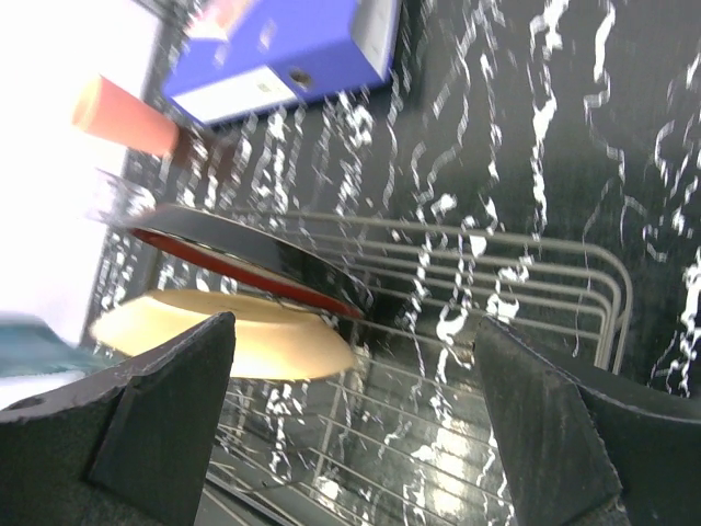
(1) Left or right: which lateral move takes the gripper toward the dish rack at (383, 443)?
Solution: Right
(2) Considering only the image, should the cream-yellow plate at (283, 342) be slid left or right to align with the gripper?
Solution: Right
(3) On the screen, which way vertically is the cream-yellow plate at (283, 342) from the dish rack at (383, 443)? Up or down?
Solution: Up
